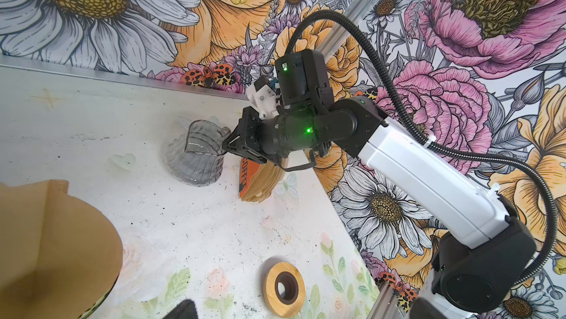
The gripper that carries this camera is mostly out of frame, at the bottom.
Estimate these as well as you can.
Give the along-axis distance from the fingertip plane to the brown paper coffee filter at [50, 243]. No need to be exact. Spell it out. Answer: eight centimetres
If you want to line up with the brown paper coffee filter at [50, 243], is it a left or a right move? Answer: left
